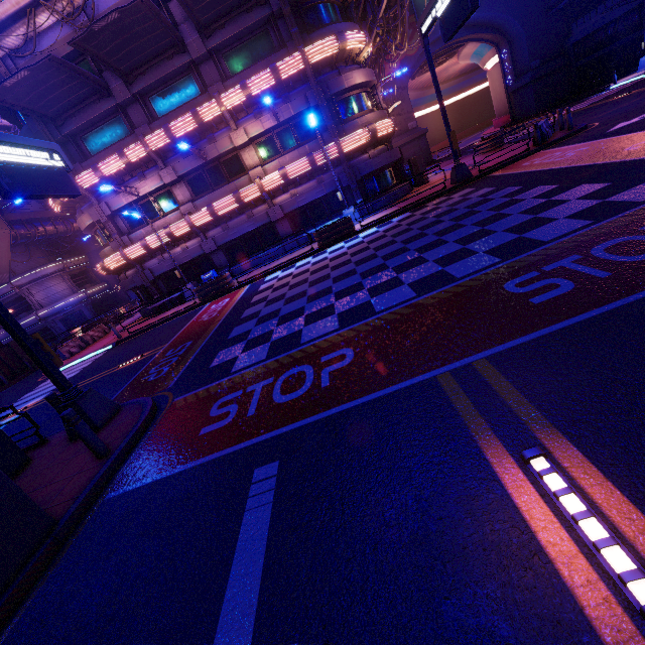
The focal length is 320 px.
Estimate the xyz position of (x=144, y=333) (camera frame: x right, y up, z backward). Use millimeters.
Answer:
(-10488, -624, -19016)

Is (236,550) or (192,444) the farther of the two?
(192,444)

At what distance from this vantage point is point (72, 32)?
1739 cm

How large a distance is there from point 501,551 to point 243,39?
24.1 metres

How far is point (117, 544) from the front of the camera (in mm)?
4039

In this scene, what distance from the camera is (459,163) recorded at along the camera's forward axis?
16.7 metres

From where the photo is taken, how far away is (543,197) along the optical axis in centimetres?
913

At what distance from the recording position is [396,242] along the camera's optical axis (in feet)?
39.2

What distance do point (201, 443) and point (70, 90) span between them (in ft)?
71.7

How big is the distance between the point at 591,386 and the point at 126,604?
16.7ft

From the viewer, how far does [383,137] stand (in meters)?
20.4

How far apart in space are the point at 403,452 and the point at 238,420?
3071 millimetres

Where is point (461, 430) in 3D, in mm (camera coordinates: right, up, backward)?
(1434, -1121, -3338)

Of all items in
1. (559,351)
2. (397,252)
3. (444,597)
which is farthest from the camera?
(397,252)

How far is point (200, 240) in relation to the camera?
21.5 meters

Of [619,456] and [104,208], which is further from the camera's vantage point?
[104,208]

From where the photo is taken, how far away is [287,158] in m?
19.7

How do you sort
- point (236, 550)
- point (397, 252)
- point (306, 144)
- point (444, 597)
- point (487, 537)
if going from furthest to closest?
point (306, 144) > point (397, 252) > point (236, 550) > point (487, 537) > point (444, 597)

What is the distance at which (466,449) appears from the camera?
3.12 metres

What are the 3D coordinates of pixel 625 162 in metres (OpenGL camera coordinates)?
(8.18, 4.31, -8.71)

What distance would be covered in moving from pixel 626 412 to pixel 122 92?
25.0 meters

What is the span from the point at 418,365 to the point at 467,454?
5.57 ft

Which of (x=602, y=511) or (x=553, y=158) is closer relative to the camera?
(x=602, y=511)
